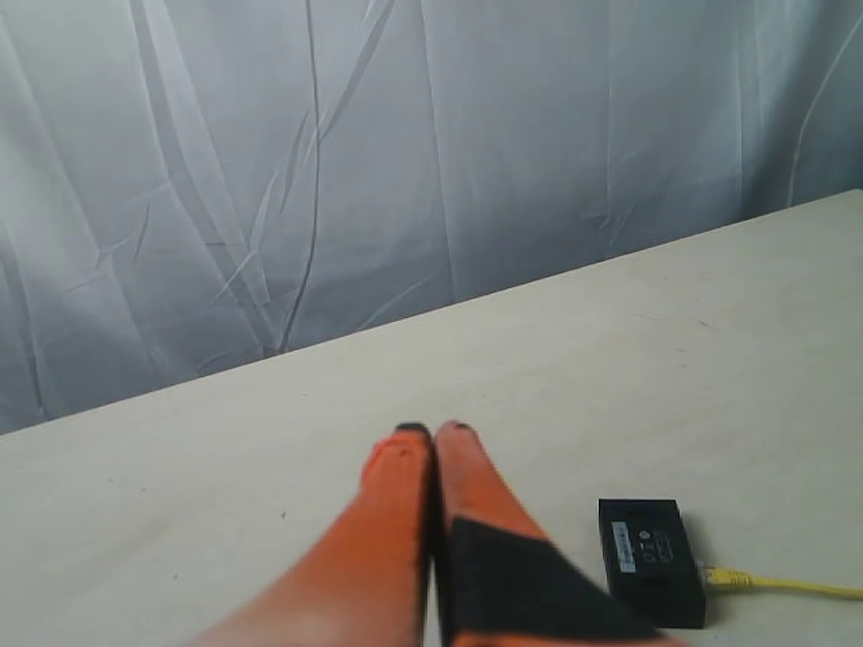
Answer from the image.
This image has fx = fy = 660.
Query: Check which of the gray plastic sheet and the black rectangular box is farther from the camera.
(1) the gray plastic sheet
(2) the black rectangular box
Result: (1) the gray plastic sheet
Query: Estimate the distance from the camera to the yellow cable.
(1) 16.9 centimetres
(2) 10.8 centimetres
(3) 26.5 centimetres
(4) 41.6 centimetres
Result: (4) 41.6 centimetres
